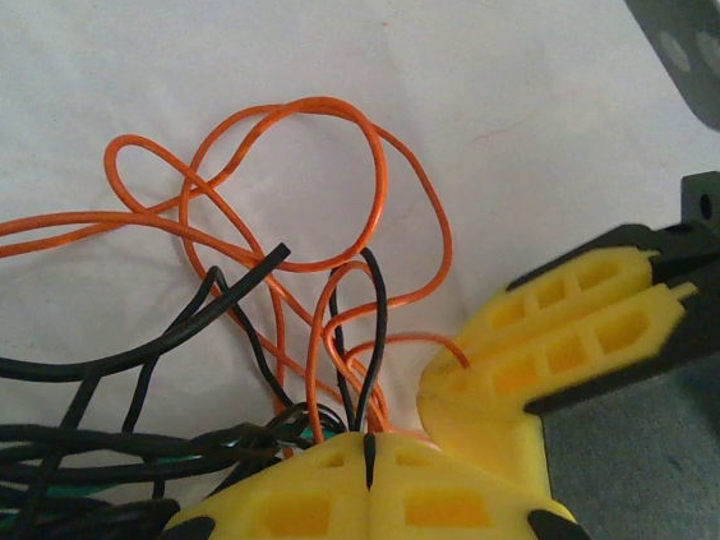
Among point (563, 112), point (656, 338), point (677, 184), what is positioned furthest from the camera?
point (677, 184)

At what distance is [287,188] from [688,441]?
9.8 cm

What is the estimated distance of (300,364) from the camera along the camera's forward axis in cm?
12.1

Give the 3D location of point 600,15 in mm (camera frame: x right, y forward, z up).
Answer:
(101, 209, 107)

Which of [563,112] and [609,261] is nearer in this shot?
[609,261]

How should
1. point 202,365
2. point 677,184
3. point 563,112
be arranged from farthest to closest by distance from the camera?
1. point 677,184
2. point 563,112
3. point 202,365

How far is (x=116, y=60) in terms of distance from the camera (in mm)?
107

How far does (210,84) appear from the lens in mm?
117

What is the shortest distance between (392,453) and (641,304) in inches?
2.27

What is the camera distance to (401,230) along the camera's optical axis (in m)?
0.142

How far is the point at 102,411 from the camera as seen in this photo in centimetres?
9.9

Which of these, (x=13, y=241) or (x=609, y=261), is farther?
(x=609, y=261)

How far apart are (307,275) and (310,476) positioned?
0.193 feet

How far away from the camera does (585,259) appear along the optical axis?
4.83 inches

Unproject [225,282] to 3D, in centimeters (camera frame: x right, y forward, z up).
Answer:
(-3.0, 11.2, -0.3)

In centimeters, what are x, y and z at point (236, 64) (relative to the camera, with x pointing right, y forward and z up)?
(-3.0, 12.1, 5.0)

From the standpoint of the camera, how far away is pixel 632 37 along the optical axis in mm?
221

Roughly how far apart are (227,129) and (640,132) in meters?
0.183

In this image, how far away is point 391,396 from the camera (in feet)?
0.438

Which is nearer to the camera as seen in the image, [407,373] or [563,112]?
[407,373]

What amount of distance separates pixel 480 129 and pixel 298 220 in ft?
0.244

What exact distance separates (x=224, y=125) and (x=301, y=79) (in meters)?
0.027

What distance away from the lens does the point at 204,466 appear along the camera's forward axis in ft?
0.292
